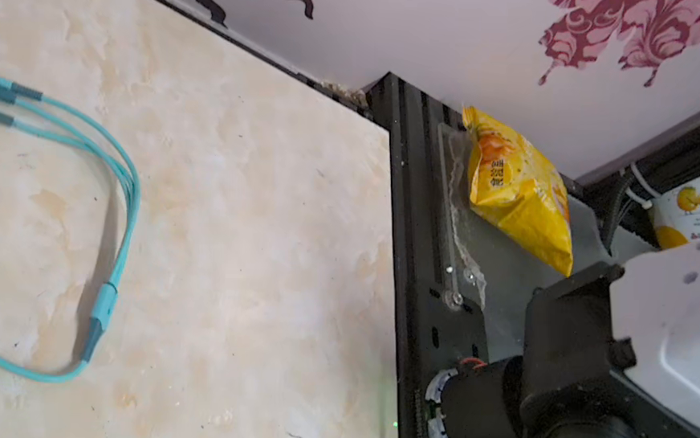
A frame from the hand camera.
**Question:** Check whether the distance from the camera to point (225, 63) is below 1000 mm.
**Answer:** yes

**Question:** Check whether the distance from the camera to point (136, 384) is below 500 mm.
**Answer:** yes

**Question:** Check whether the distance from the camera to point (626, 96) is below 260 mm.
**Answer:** no

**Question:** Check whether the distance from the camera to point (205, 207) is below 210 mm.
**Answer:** no

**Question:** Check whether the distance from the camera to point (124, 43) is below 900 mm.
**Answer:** yes

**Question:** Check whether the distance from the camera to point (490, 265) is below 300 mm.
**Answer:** no

